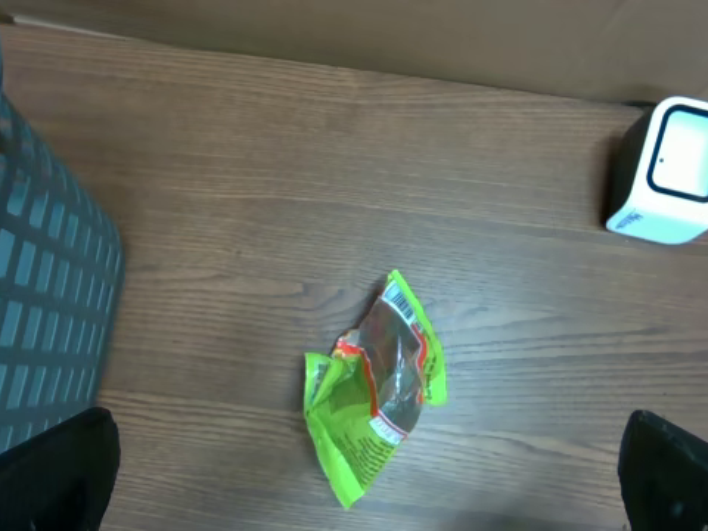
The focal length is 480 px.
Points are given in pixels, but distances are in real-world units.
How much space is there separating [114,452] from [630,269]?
1.733 ft

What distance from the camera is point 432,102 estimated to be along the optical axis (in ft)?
1.772

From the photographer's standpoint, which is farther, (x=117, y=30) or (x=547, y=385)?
(x=117, y=30)

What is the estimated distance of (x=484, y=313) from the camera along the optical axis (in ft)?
1.581

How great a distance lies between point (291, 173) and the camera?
513mm

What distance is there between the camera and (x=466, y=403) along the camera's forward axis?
0.459 metres

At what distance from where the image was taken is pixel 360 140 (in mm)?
525

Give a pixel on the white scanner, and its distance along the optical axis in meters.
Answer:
(676,168), 0.450 meters

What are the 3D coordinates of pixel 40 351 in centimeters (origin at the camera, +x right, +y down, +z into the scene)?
(-21.6, 6.0, 33.2)

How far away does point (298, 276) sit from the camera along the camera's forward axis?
0.486m

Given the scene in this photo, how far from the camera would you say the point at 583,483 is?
44.4cm

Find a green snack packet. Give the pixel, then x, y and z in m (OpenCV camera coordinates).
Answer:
(378, 384), at (0.021, 0.100, 0.403)

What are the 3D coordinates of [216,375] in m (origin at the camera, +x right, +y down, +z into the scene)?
(-0.131, 0.105, 0.459)

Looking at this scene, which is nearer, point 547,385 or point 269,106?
point 547,385

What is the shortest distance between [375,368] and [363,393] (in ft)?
0.079

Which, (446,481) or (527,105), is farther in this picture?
(527,105)

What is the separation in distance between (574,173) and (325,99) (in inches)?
11.37

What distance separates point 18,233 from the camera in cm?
29.0

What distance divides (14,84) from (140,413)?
389 mm
